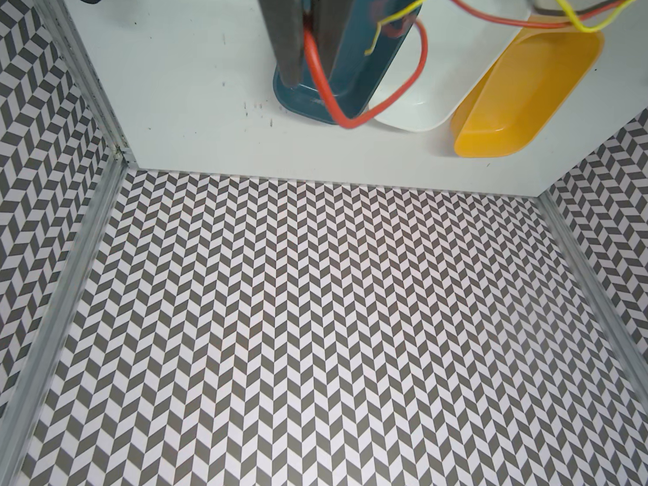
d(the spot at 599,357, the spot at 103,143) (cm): 121.4
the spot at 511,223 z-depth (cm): 82.4
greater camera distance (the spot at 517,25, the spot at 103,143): spot at 103,143
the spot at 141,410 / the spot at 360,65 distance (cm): 64.0
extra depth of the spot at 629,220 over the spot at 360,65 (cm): 20.0
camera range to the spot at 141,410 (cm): 46.5
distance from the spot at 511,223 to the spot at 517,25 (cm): 52.0
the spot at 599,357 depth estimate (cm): 68.2
